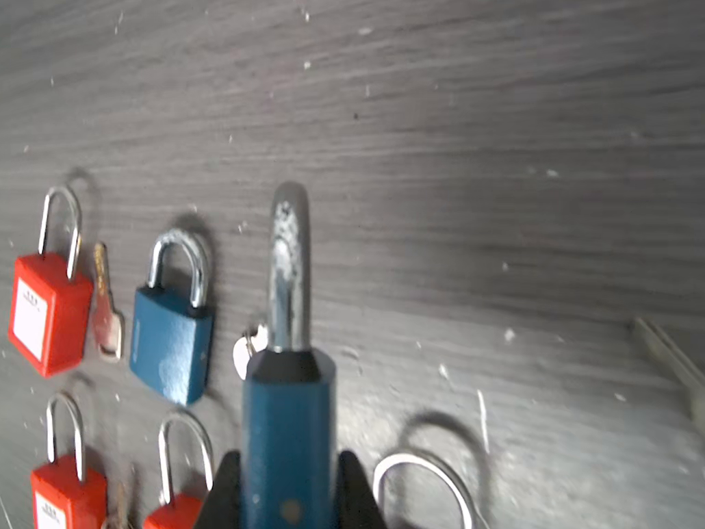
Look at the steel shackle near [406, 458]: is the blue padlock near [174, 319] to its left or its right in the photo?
left
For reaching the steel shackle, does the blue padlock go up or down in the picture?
down
